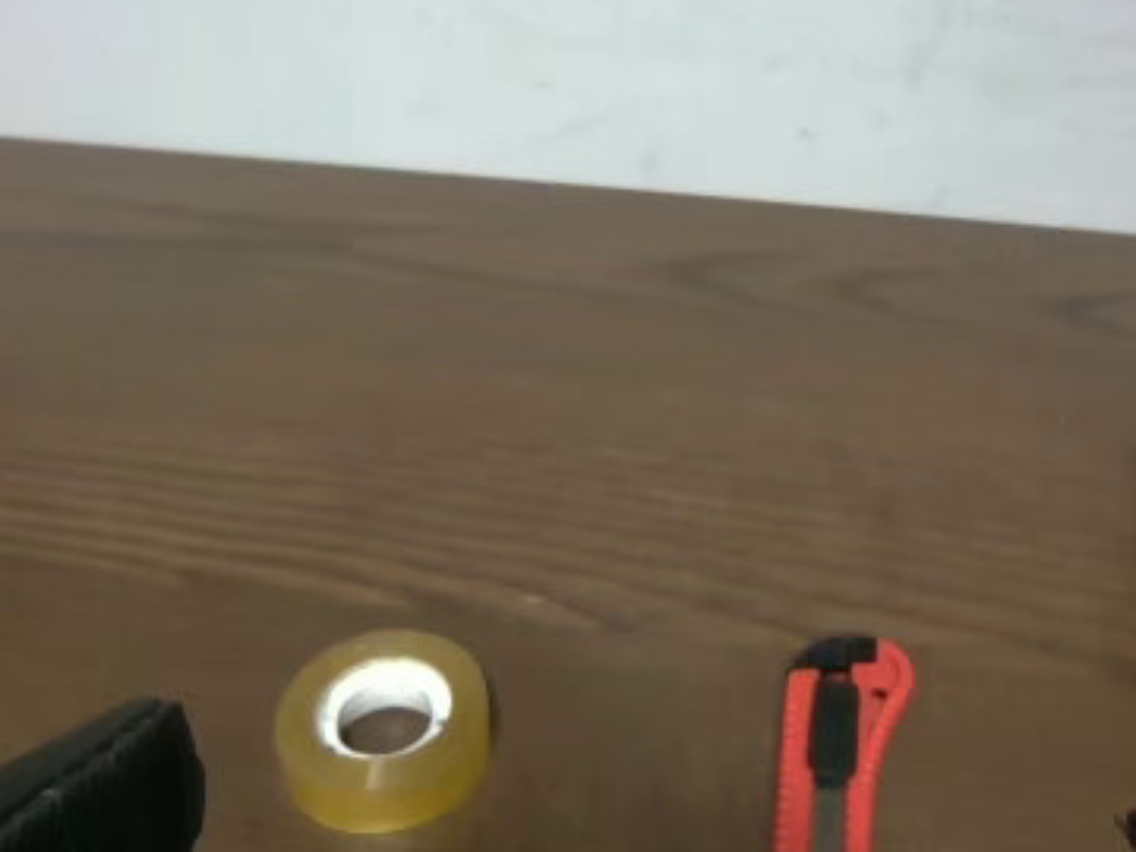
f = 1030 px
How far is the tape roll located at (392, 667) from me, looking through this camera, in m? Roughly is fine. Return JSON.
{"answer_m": 0.29}

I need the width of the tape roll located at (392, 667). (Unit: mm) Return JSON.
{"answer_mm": 55}

